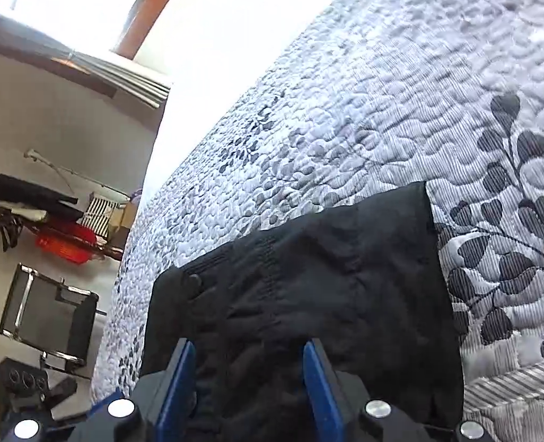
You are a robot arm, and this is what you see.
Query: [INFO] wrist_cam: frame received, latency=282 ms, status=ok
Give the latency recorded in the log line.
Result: 282 ms
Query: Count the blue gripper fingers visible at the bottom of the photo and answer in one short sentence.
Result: There are two blue gripper fingers.
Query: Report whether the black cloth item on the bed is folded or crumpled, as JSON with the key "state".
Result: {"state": "folded"}
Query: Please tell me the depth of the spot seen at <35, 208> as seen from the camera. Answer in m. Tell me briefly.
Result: The depth of the spot seen at <35, 208> is 1.8 m.
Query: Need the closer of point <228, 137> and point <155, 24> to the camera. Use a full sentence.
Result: Comparing how far point <228, 137> and point <155, 24> are from the camera, the nearer is point <228, 137>.
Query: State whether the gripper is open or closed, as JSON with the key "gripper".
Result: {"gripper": "open"}
